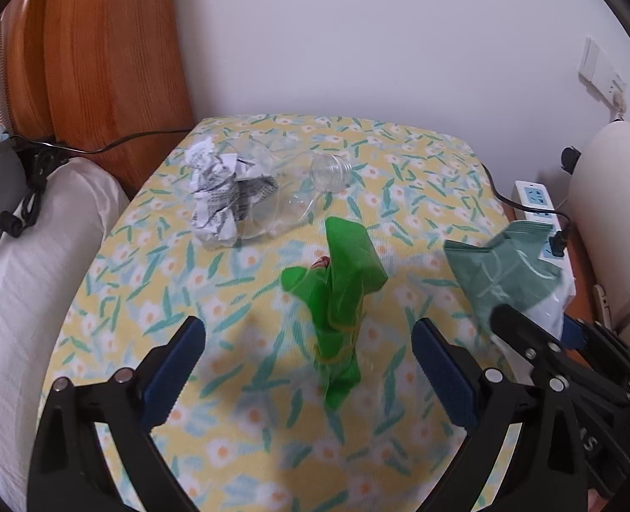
1. Now determine: the spot at pixel (x=414, y=164) or the spot at pixel (x=401, y=452), which is farther from the camera?
the spot at pixel (x=414, y=164)
2. When you look at this photo, can you tell me which of the two, the spot at pixel (x=349, y=297) or the spot at pixel (x=214, y=266), is positioned farther away from the camera that took it?
the spot at pixel (x=214, y=266)
3. Which of the spot at pixel (x=278, y=387) or the spot at pixel (x=385, y=202) is the shorter distance from the camera?
the spot at pixel (x=278, y=387)
